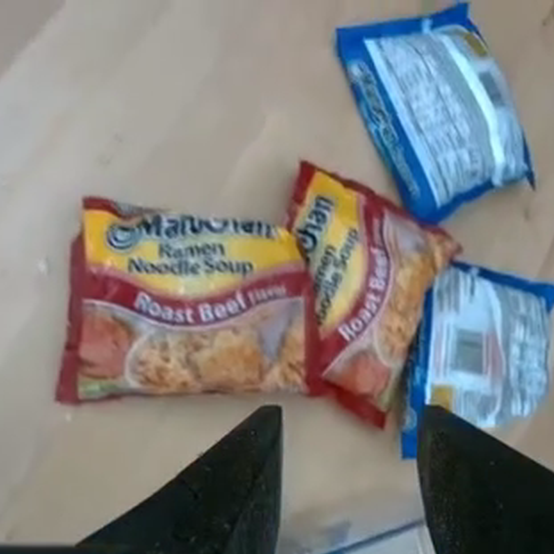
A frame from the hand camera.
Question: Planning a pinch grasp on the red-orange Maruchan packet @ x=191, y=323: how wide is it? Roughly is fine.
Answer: Around 13cm, I'd say.

